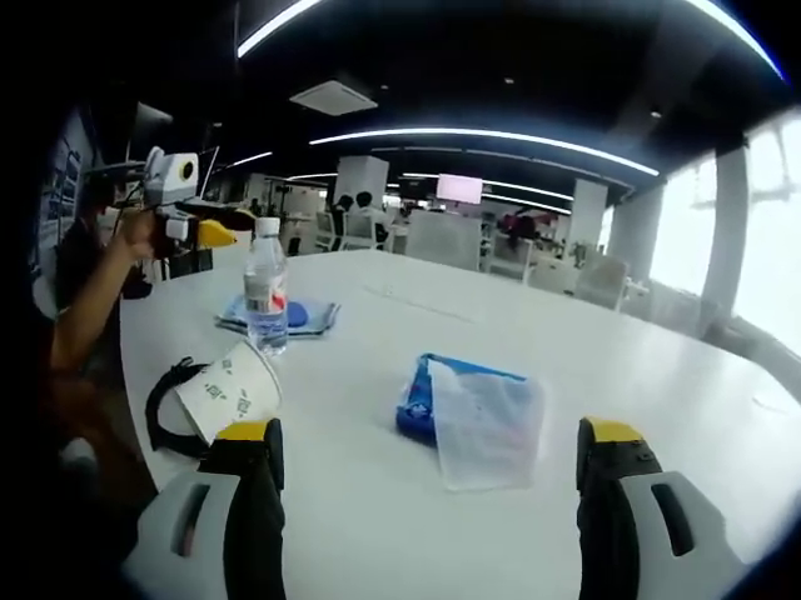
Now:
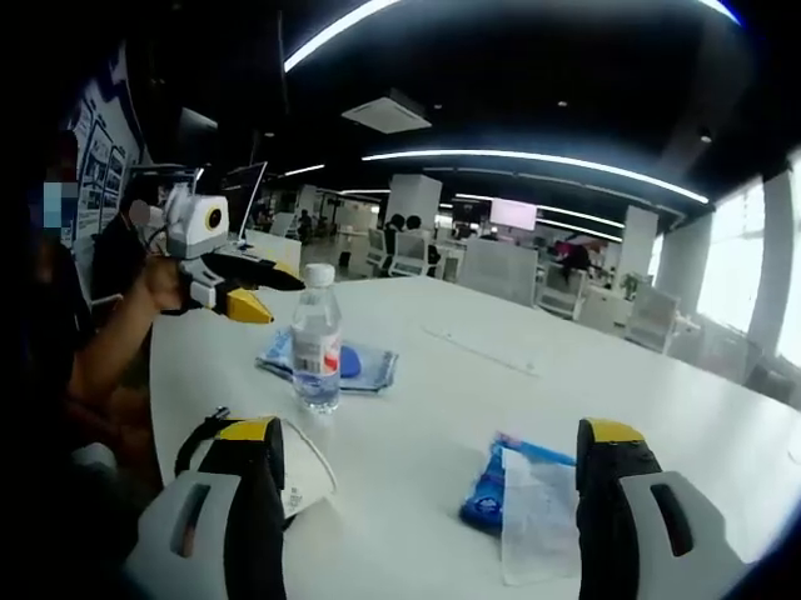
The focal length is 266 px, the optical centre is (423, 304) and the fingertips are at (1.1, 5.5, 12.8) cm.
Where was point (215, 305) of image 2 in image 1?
[187, 236]
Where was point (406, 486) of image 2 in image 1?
[346, 405]
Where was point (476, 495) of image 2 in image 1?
[408, 403]
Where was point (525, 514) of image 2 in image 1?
[456, 420]
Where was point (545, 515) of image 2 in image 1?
[476, 422]
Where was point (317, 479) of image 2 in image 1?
[265, 390]
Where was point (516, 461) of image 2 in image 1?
[442, 370]
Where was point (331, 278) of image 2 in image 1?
[277, 228]
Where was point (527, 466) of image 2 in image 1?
[453, 375]
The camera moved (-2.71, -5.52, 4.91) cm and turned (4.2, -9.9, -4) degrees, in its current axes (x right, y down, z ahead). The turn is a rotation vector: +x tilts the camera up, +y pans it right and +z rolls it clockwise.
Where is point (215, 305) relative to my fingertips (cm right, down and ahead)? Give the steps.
Same point in image 1: (187, 236)
Lens distortion: too large to triangulate
Estimated depth ≈ 19.8 cm
Right of the camera ≈ -20.0 cm
Down from the camera ≈ 0.1 cm
From the fingertips = (right, down, depth) - fingertips = (-20.0, 0.1, 19.8) - (1.1, 5.5, 12.8) = (-21.1, -5.4, 7.0) cm
Between the fingers? no
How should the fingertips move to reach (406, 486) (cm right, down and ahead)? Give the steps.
Same point in image 1: (346, 405)
Lens distortion: too large to triangulate
Estimated depth ≈ 21.3 cm
Right of the camera ≈ -1.7 cm
Down from the camera ≈ 17.7 cm
From the fingertips = (right, down, depth) - fingertips = (-1.7, 17.7, 21.3) - (1.1, 5.5, 12.8) = (-2.8, 12.2, 8.5) cm
Between the fingers? no
